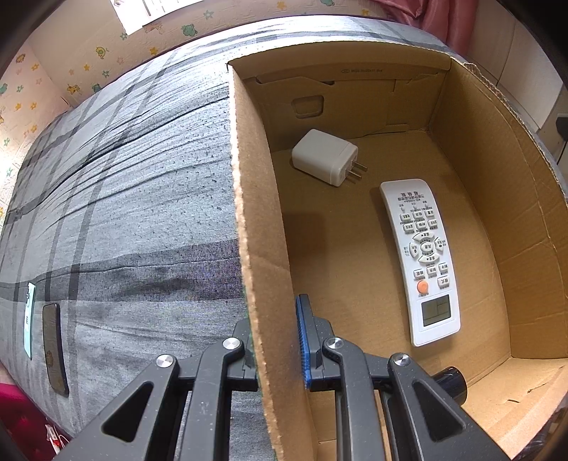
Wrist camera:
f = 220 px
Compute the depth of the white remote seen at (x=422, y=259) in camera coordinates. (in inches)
5.5 inches
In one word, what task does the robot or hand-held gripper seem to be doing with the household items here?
Packing
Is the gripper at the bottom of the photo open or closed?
The gripper is open, with a gap between its black jaws.
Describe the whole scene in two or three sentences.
An open cardboard box sits on a grey plaid cloth, with a white plug-in charger, a white remote control and a small black cylindrical object inside it. A black gripper reaches in from the bottom of the view, over the box's near side. Two slim objects lie on the cloth to the left, and patterned wallpaper is visible behind.
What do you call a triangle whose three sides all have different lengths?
A scalene triangle
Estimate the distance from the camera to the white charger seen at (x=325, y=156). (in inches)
7.0 inches
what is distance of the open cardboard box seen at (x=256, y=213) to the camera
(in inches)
3.2 inches
